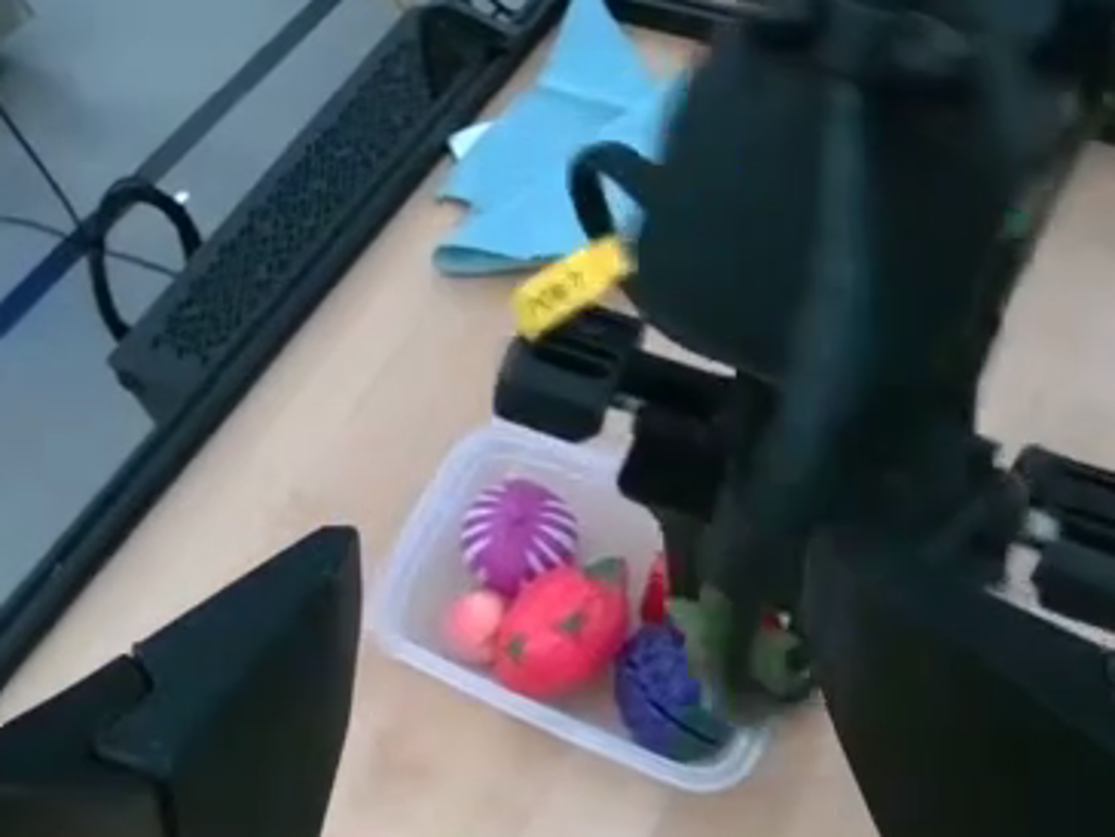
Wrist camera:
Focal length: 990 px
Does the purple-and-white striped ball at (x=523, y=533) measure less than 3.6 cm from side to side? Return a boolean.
False
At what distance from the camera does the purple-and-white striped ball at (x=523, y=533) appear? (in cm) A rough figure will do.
45 cm
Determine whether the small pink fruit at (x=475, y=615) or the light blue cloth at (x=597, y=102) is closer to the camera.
The small pink fruit
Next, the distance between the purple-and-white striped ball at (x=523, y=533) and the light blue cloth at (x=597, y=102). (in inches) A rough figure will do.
13 in
